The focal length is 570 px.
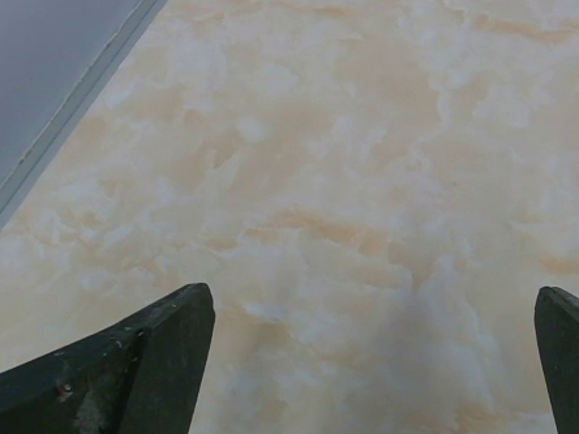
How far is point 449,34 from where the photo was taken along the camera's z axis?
28.8 cm

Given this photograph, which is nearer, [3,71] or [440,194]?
[440,194]

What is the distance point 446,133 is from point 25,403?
0.726 ft

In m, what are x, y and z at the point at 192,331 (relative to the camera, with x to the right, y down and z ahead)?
(-0.022, 0.027, 0.138)

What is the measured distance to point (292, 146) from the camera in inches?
10.74

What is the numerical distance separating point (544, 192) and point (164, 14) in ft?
0.758

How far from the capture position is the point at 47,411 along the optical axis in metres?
0.080

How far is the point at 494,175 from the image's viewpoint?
24.4 cm

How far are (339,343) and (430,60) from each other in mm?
152

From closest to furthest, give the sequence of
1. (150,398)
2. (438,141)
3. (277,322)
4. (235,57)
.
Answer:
(150,398)
(277,322)
(438,141)
(235,57)

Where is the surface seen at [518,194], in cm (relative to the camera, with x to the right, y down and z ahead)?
(10.1, -1.0, 23.8)

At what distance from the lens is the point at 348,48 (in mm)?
296

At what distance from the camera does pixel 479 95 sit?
10.47 inches

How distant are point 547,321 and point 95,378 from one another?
10.1 cm

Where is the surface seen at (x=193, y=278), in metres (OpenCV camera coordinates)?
(-0.040, 0.026, 0.250)

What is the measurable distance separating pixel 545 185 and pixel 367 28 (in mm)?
130

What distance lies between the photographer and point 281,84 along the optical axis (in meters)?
0.293

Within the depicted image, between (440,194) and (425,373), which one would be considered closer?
(425,373)

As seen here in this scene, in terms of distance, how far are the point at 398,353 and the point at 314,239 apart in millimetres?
62

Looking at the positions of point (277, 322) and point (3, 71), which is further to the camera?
point (3, 71)

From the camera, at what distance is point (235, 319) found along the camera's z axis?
23.7cm

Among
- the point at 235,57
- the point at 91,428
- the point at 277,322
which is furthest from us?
the point at 235,57

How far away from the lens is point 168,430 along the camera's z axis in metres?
0.123
